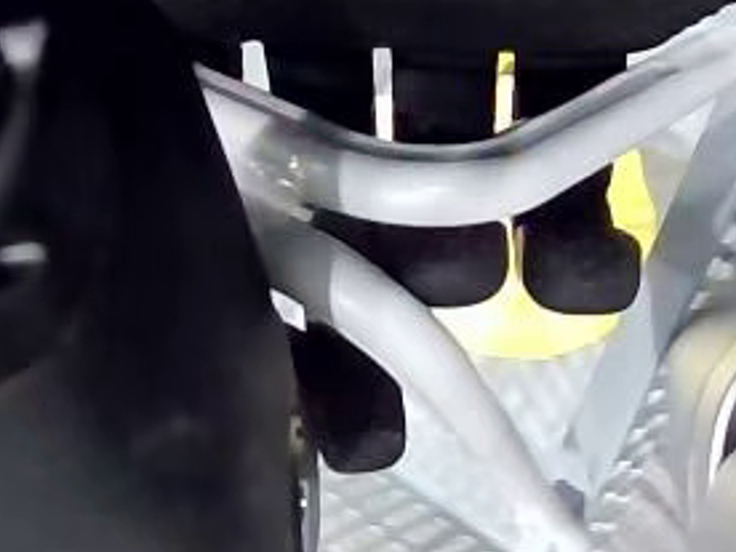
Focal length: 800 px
Query: I'm trying to tell which is farther from the camera, the spot at column 382, row 372 or the spot at column 188, row 473.
Result: spot at column 382, row 372
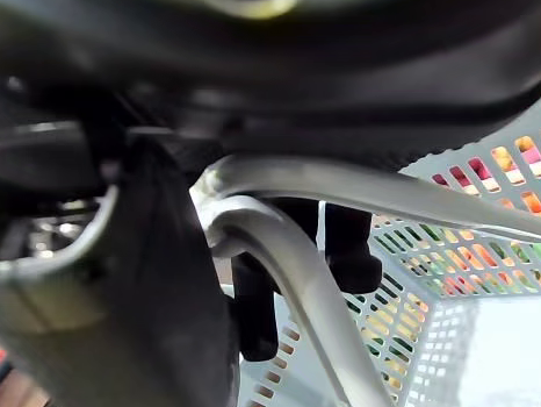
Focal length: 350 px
Query: I'm trying to tell which is farther from the camera, the spot at column 267, row 348 or the spot at column 441, row 251.
Result: spot at column 441, row 251
